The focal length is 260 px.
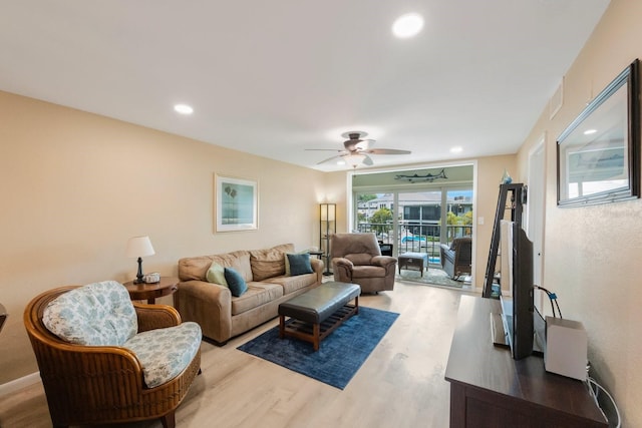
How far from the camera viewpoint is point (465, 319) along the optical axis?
176 cm

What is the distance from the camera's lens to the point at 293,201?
5316 millimetres

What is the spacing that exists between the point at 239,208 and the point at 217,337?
193 cm

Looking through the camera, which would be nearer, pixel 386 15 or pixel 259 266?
pixel 386 15

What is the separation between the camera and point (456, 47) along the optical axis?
155 centimetres

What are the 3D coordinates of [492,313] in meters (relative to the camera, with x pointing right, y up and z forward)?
(1.19, -0.69, 1.84)

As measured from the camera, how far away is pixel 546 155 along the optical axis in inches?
89.7

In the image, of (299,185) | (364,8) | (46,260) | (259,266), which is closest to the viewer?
(364,8)

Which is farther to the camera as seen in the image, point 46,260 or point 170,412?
point 46,260

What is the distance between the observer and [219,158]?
384 centimetres

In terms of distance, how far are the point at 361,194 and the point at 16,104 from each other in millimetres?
6145

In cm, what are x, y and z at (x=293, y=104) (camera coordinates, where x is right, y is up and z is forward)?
(-25, 99, 238)

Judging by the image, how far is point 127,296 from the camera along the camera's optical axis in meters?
2.20

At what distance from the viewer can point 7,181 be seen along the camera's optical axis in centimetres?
210

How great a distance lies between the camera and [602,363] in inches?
46.0

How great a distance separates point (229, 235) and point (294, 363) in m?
2.21

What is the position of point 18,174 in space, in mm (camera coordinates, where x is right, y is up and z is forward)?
(-2474, 320, 2150)

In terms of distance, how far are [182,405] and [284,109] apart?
101 inches

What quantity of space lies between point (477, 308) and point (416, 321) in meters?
1.56

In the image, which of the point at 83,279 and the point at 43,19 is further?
the point at 83,279

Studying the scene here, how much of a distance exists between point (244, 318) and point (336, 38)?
2.83 meters

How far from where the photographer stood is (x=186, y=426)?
1.75m

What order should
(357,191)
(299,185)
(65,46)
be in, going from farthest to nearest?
1. (357,191)
2. (299,185)
3. (65,46)
